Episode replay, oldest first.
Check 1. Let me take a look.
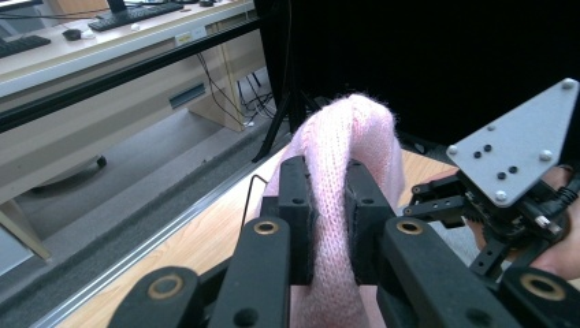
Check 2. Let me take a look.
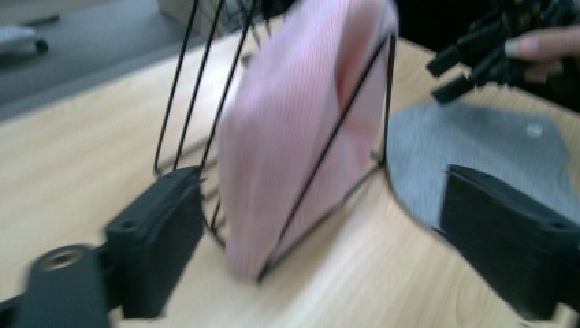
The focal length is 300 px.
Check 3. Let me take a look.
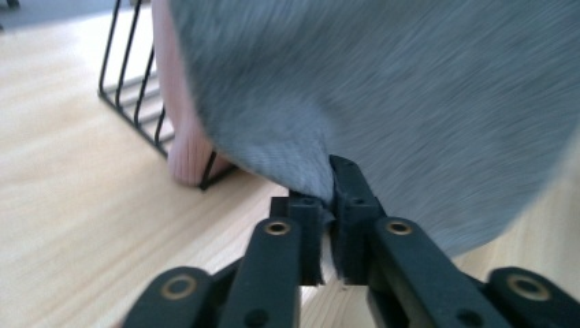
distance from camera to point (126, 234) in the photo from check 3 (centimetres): 19.5
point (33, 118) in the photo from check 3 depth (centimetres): 25.3
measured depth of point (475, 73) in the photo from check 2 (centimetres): 32.9
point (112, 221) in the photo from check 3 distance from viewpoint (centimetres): 19.9
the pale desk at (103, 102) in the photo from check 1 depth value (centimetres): 123.3
